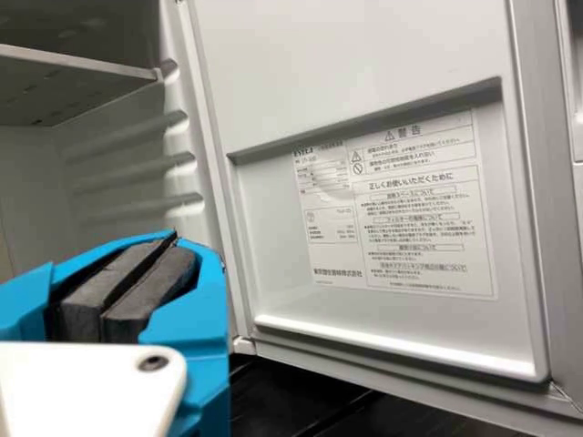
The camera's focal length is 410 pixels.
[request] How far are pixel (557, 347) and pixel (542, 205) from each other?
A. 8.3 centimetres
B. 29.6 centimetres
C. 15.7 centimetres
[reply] A
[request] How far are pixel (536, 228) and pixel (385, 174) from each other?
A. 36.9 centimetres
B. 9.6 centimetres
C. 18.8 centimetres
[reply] B
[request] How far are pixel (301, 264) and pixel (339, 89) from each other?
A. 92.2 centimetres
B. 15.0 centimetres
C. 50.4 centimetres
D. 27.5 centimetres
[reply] B
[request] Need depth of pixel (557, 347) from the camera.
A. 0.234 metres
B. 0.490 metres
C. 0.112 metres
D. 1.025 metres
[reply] A
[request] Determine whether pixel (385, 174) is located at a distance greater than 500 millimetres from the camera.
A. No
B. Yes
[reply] A
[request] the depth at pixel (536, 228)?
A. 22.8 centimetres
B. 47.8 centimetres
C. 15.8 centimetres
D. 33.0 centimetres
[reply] A
